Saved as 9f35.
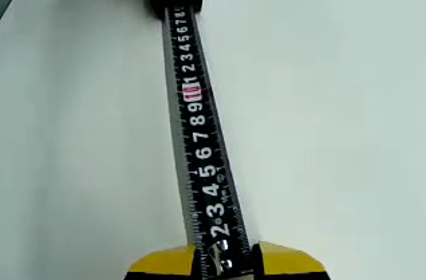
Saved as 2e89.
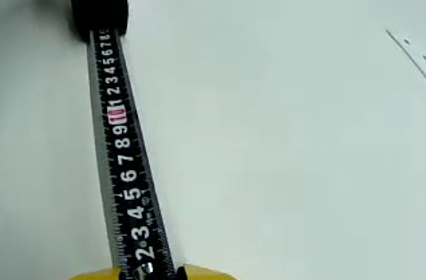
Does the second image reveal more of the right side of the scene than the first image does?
yes
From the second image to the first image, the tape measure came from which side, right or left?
left
